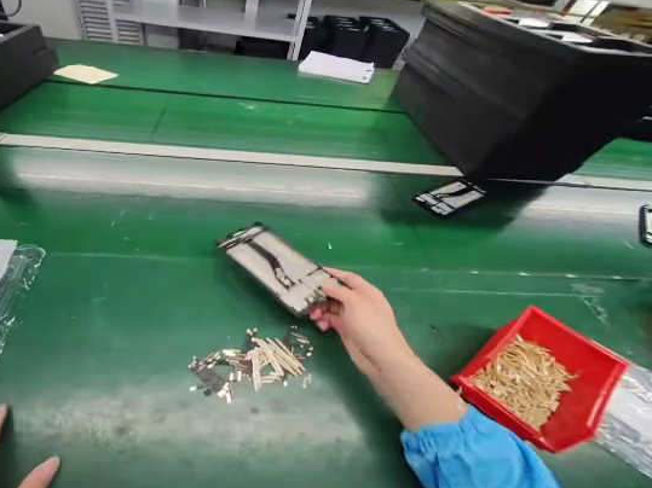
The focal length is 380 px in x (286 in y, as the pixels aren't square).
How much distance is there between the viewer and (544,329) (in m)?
0.500

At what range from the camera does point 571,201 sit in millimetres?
858

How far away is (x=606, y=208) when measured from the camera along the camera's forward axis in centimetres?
87.0

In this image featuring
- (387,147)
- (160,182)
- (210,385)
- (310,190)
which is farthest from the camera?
(387,147)

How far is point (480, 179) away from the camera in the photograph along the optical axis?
32.02 inches

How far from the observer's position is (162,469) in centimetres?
34.1

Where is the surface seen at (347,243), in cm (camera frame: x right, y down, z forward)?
(2.9, -0.3, 59.6)

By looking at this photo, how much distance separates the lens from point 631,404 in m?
0.532

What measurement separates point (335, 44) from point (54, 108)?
199.6 cm

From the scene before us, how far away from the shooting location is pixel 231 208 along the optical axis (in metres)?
0.588

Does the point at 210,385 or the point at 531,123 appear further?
the point at 531,123

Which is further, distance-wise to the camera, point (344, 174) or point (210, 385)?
point (344, 174)

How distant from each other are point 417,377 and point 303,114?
770 millimetres

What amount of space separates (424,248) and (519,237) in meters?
0.198

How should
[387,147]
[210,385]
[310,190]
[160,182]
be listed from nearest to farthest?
[210,385] → [160,182] → [310,190] → [387,147]

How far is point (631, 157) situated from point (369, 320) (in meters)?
1.147

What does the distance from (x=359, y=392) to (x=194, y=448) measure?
174 mm

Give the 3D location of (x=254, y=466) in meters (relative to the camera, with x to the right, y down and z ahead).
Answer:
(-0.067, 0.259, 0.362)

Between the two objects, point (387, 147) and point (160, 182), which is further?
point (387, 147)

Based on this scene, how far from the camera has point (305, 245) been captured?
1.865 feet

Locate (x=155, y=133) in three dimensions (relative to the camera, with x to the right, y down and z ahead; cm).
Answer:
(-33.4, -28.7, 67.0)

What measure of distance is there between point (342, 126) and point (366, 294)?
625 millimetres

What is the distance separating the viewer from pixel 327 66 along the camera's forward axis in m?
1.092
